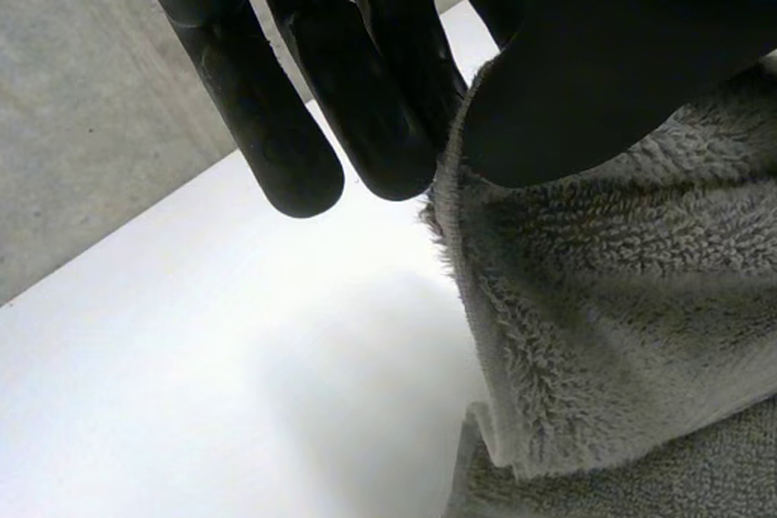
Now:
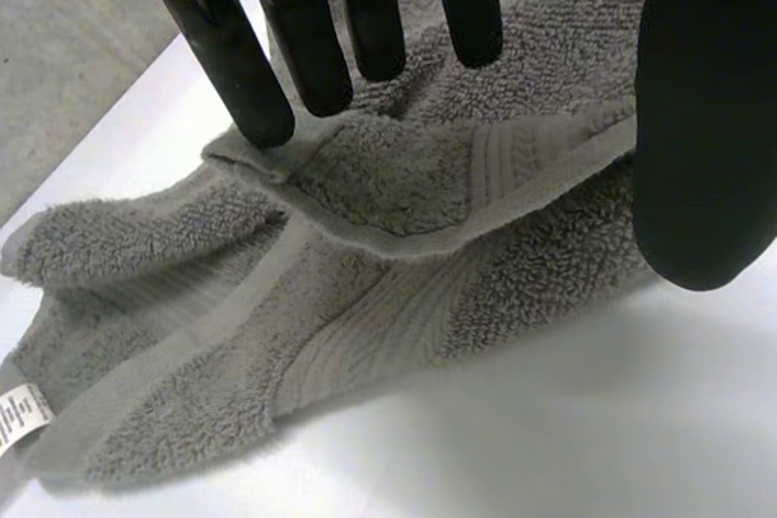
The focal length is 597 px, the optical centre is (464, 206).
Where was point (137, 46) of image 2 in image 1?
[217, 137]
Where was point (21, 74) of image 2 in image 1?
[100, 145]
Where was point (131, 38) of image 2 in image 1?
[214, 129]
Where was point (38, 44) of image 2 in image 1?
[126, 120]
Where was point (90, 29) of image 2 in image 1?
[179, 114]
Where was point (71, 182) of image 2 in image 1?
[104, 270]
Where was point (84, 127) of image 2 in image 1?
[141, 205]
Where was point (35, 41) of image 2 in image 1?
[124, 117]
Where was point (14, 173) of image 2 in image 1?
[61, 236]
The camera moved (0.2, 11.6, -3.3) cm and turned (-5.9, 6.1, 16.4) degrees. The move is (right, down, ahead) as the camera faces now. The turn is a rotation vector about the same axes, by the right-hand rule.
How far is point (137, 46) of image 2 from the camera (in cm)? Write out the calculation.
Same point in image 1: (217, 137)
Lens distortion: small
With the camera's turn undone = (217, 137) rotated by (5.9, -6.1, -16.4) degrees = (117, 157)
Shift in y = 157 - 46 = 111 px
Pixels from centre = 157 - 206 = -49 px
Depth = (focal length × move down - pixels from centre × move ahead) / shift = (597 × 11.6 - (-49) × (-3.3)) / 111 = (6925.2 - 161.7) / 111 = 6763.5 / 111 = 60.9 cm
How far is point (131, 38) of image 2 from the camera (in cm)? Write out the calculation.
Same point in image 1: (214, 129)
Lens distortion: small
With the camera's turn undone = (214, 129) rotated by (5.9, -6.1, -16.4) degrees = (111, 149)
Shift in y = 149 - 38 = 111 px
Pixels from centre = 149 - 206 = -57 px
Depth = (focal length × move down - pixels from centre × move ahead) / shift = (597 × 11.6 - (-57) × (-3.3)) / 111 = (6925.2 - 188.1) / 111 = 6737.1 / 111 = 60.7 cm
